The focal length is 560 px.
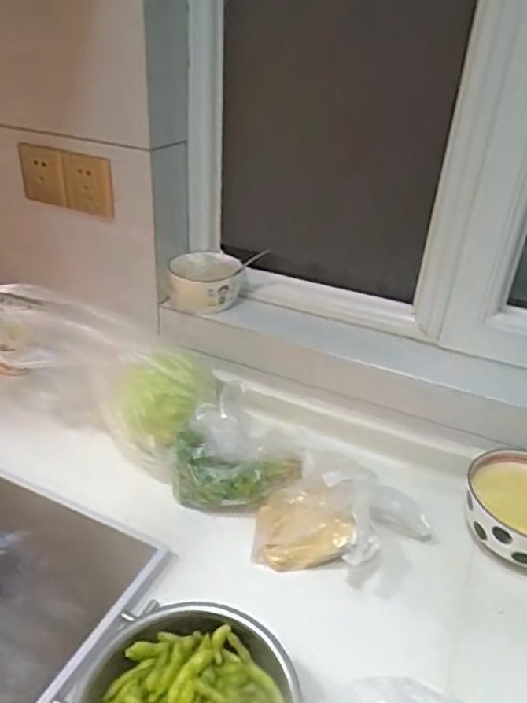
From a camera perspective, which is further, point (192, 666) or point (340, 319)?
point (340, 319)

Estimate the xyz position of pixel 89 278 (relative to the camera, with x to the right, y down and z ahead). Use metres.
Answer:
(-0.485, -0.203, 1.563)

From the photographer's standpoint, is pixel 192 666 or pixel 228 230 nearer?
pixel 192 666

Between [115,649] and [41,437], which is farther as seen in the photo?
[41,437]

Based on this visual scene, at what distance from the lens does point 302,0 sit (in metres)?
0.808

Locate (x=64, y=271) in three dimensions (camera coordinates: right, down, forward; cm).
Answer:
(-54.1, -21.7, 152.3)

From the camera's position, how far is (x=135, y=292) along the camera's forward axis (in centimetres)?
161.8

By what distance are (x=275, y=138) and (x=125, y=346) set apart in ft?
1.332

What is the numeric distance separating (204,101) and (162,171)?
0.417ft

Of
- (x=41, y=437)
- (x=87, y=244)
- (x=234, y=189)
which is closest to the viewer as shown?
(x=41, y=437)

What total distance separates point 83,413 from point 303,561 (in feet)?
1.325

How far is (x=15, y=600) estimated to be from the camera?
58.1cm

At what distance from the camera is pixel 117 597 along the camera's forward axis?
23.20 inches

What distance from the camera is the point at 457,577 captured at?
0.651 m

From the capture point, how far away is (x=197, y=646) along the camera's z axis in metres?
0.513

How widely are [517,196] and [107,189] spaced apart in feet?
1.921

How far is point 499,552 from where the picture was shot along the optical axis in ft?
2.128

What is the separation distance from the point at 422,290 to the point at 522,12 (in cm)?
35.8

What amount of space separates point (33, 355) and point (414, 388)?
53.1cm

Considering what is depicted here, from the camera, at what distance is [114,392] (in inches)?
32.53

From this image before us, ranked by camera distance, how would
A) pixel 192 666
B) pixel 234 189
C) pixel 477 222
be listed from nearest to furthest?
pixel 192 666 → pixel 477 222 → pixel 234 189

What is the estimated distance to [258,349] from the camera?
868mm

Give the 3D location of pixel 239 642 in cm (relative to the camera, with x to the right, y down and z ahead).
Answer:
(-2.2, 26.9, 51.8)
